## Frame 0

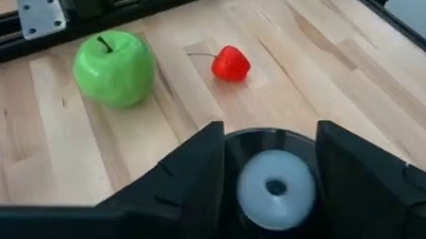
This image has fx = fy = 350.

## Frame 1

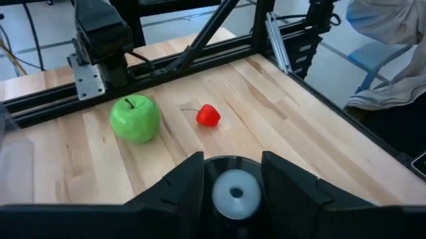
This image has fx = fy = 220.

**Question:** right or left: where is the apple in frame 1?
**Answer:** left

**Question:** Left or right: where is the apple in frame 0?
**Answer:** left

